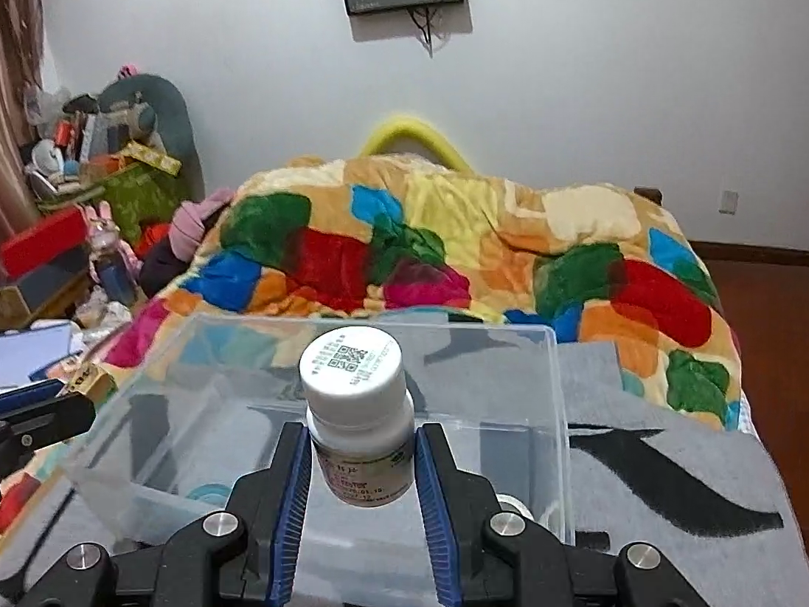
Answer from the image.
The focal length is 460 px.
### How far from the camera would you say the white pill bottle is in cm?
Roughly 10.2 cm from the viewpoint.

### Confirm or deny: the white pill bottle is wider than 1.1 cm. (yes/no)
yes

